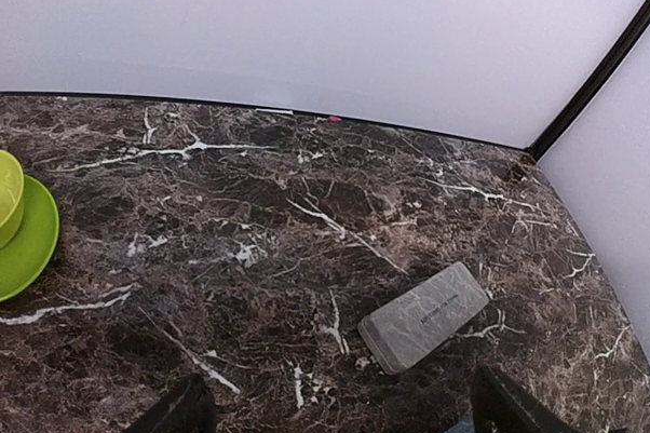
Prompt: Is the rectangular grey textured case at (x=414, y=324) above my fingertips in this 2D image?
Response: Yes.

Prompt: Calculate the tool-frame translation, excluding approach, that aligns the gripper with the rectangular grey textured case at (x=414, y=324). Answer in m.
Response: 0.074 m to the right, 0.170 m down.

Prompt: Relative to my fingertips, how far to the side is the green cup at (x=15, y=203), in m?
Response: 0.285 m to the left.

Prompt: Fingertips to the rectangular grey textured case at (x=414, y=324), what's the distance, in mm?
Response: 276 mm.

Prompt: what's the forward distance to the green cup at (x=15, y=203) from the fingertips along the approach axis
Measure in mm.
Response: 153 mm.

